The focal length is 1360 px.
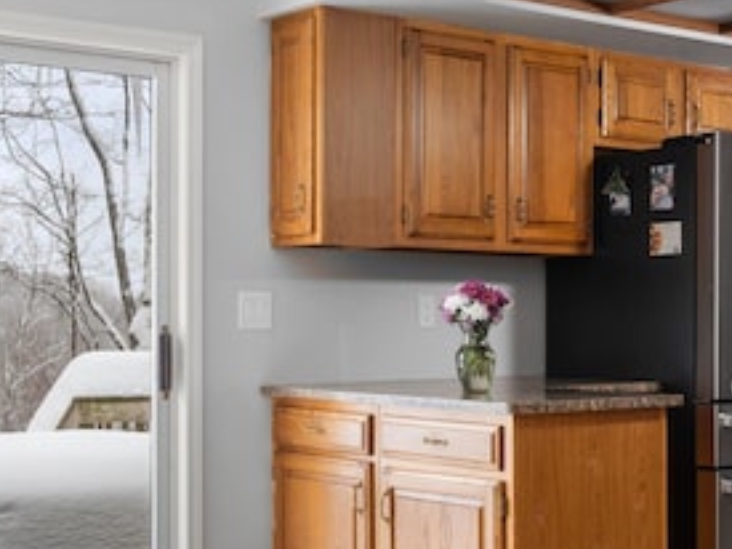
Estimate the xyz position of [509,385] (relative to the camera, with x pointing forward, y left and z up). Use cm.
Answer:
(447, -47, -36)

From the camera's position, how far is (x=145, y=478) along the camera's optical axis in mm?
4439

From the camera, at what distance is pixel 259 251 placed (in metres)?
4.58

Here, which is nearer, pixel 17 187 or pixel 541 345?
pixel 17 187

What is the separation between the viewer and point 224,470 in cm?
449

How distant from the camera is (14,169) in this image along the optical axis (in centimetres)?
426

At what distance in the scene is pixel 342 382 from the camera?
15.4 ft

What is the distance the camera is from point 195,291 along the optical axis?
443 centimetres

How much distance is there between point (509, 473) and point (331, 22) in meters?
1.61

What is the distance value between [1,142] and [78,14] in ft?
1.51

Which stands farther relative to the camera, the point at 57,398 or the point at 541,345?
the point at 541,345

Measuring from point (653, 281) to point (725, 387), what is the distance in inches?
18.0

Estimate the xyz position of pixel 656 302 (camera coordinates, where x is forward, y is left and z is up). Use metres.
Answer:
(4.75, -1.02, -0.10)

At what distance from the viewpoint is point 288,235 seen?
4518 millimetres

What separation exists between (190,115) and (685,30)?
6.12ft

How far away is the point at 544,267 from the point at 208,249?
1423 mm

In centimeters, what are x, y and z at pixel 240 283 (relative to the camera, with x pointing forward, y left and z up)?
(454, 42, -3)

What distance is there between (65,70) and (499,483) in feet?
6.23

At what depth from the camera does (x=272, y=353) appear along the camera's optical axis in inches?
181

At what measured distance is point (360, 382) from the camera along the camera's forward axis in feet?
15.5
